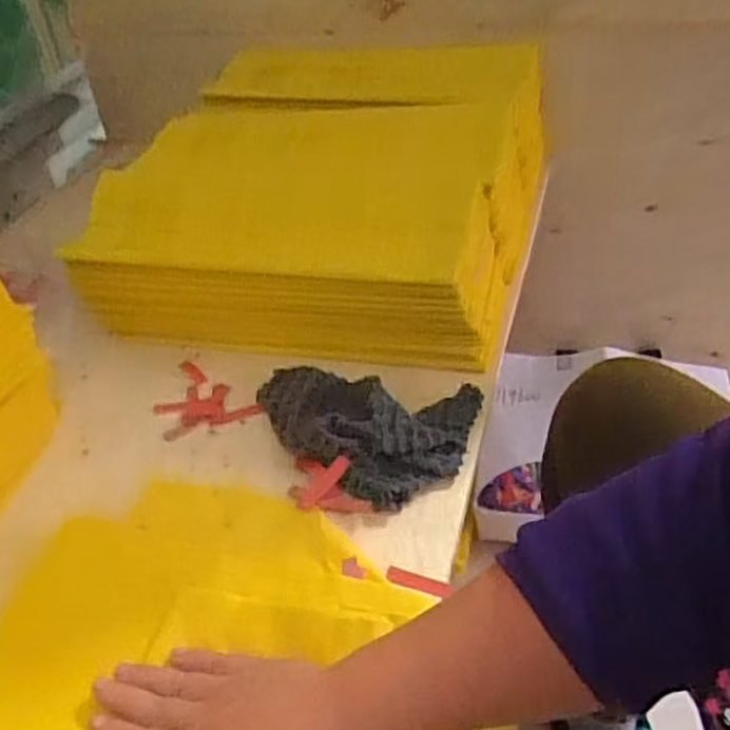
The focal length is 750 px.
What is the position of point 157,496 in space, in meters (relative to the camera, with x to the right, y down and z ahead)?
(-0.156, 0.099, 0.567)

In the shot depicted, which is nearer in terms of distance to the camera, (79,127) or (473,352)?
(473,352)

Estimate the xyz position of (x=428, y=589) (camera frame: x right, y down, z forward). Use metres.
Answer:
(0.042, 0.147, 0.493)

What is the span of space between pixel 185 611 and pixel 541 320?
728 millimetres

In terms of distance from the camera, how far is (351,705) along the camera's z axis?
35.2cm

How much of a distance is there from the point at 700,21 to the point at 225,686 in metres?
0.821

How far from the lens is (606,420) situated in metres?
0.600

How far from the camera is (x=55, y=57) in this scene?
3.368 feet

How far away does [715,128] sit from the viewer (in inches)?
35.04

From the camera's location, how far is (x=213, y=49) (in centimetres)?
118.8

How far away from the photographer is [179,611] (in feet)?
1.534

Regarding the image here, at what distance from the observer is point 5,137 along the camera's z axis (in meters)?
1.073

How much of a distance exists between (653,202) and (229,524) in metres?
0.696

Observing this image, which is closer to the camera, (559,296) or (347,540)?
(347,540)

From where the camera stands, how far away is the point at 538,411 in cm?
101.9

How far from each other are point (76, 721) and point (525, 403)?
0.724 meters

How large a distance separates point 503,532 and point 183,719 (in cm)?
62.6

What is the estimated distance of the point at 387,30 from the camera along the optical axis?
3.062 feet

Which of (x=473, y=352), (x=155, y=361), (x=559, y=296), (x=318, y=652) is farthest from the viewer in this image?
(x=559, y=296)

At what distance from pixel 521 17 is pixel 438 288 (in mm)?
578

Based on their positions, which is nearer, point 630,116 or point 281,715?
point 281,715

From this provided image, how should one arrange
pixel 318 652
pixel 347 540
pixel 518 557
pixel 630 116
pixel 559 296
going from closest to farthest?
pixel 518 557 < pixel 318 652 < pixel 347 540 < pixel 630 116 < pixel 559 296

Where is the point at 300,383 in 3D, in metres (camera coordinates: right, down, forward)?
(-0.053, 0.015, 0.621)
